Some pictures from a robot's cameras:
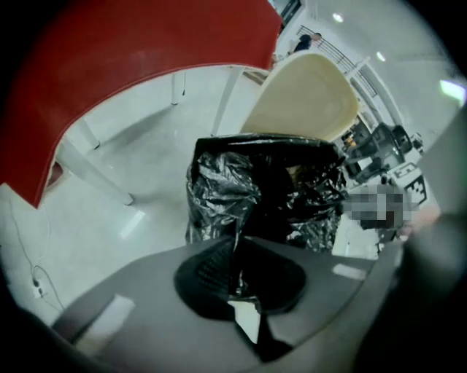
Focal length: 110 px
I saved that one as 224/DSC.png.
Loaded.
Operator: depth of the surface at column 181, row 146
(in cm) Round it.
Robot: 66 cm
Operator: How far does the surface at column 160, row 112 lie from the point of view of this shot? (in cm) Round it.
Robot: 70 cm
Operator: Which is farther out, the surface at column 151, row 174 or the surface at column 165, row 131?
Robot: the surface at column 165, row 131
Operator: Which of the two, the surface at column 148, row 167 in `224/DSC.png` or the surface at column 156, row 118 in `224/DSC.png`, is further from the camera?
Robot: the surface at column 156, row 118 in `224/DSC.png`
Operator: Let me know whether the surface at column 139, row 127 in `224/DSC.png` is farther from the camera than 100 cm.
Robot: no
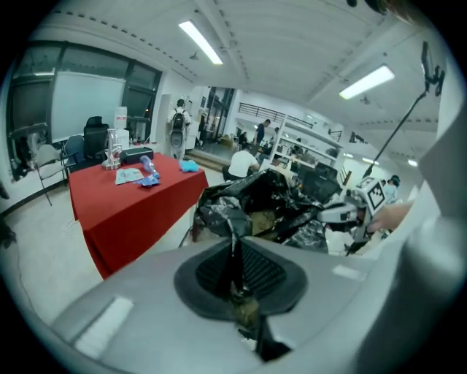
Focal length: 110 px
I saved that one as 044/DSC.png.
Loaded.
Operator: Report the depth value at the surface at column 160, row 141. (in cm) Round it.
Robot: 273 cm
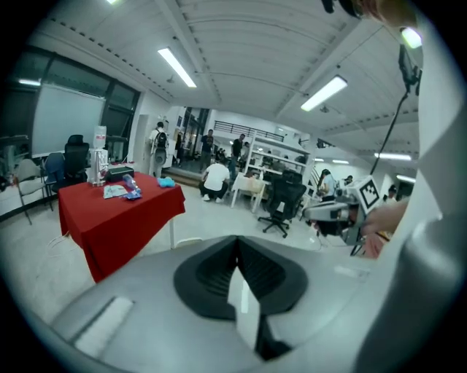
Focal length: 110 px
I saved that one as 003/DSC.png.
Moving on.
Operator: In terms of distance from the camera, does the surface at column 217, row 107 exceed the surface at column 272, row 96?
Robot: yes
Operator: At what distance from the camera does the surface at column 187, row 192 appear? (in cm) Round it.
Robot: 277 cm
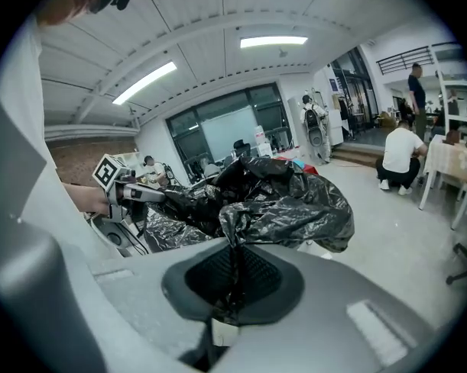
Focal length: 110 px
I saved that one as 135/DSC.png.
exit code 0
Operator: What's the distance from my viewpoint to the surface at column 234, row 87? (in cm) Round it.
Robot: 262 cm
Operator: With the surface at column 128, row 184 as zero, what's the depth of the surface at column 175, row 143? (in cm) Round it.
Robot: 305 cm
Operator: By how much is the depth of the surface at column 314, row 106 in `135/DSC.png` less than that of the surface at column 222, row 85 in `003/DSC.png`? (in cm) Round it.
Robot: 40 cm
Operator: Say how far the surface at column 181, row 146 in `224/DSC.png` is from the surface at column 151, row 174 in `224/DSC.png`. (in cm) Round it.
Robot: 27 cm
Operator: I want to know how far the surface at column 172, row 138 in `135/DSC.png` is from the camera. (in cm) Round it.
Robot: 319 cm
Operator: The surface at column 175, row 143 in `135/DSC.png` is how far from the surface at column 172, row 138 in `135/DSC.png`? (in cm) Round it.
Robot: 19 cm
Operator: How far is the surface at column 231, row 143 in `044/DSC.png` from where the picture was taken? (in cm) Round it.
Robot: 630 cm
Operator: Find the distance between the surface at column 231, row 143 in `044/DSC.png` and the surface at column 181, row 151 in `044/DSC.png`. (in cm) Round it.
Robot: 398 cm
